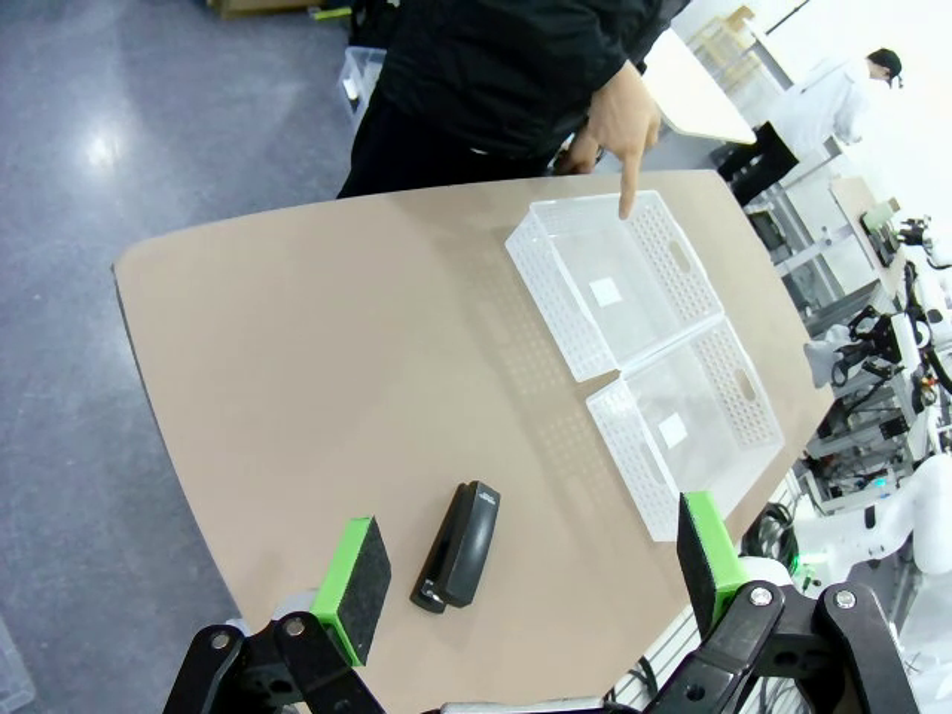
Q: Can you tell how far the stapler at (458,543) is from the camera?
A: Maybe 16.8 in.
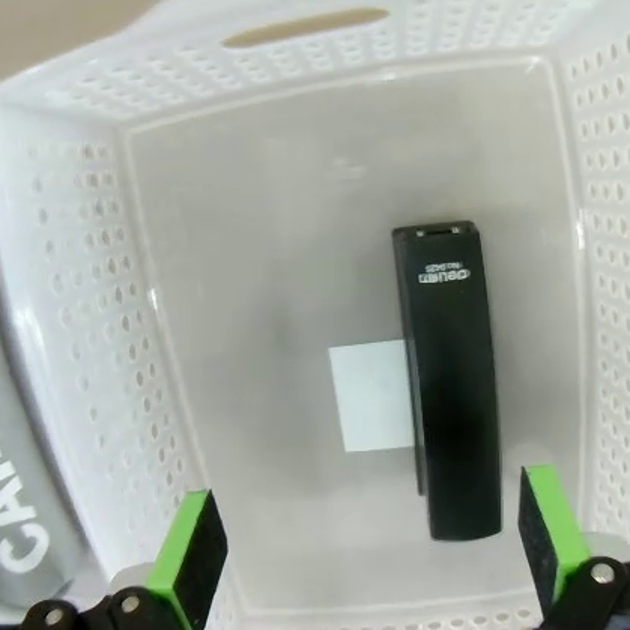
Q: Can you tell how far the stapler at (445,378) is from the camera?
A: Maybe 7.1 in.
